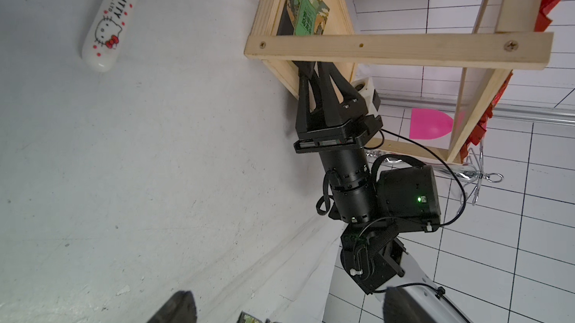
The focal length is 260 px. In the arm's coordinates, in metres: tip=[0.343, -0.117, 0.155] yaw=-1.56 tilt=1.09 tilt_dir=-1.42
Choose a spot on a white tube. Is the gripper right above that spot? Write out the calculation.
White tube: pixel (113, 5)
Where the gripper would land: (78, 204)
Error right in the picture ~ 0.040 m
Error up in the picture ~ 0.105 m
Picture right, in the arm's axes = (cos(yaw), sin(yaw)) = (cos(-1.56), sin(-1.56)) = (0.011, -1.000)
Picture up, in the arm's axes = (-sin(yaw), cos(yaw)) = (1.000, 0.011)
Move = error right * picture right + error up * picture up = 0.040 * (0.011, -1.000) + 0.105 * (1.000, 0.011) = (0.105, -0.039) m
Target = tip + move = (0.343, -0.117) + (0.105, -0.039) = (0.448, -0.156) m
Distance to move = sqrt(0.105**2 + (-0.039)**2) = 0.112 m
Lined up (within 0.02 m)? 0.112 >= 0.02, so no
